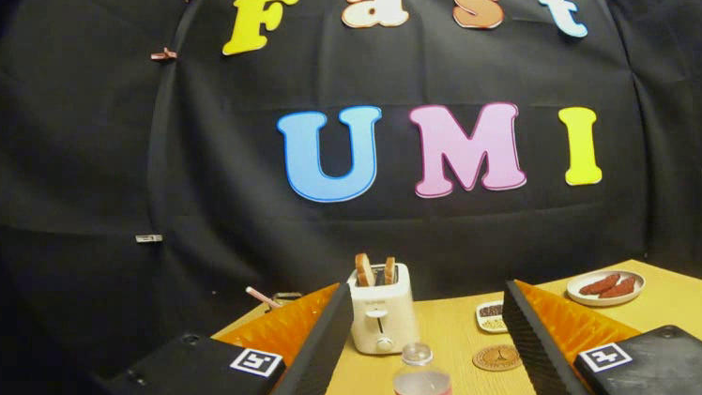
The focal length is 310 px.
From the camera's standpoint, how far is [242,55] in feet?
2.977

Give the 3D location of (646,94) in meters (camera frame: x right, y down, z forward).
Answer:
(1.150, -0.447, 0.729)

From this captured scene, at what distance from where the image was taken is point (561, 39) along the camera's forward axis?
2.631 feet

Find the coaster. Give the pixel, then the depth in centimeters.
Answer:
(497, 358), 40.6 centimeters

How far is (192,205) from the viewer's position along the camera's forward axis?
912mm

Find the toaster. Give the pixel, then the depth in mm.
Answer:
(383, 308), 498 mm

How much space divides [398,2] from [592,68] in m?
0.800

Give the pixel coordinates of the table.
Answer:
(694,321)

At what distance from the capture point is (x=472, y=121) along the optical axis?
834mm

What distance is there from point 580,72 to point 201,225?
1.449 metres

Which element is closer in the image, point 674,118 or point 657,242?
point 674,118

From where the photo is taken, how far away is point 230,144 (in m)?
0.902

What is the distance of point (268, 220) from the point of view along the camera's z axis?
34.91 inches

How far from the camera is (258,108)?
897 millimetres

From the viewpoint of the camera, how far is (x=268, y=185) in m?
0.888

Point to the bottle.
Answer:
[424, 393]

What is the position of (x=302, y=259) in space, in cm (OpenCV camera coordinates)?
(-14.6, 20.6, 87.7)

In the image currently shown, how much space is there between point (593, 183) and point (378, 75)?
0.829 m

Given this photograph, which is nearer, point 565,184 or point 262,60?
point 565,184

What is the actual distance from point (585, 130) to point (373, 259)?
2.803 feet
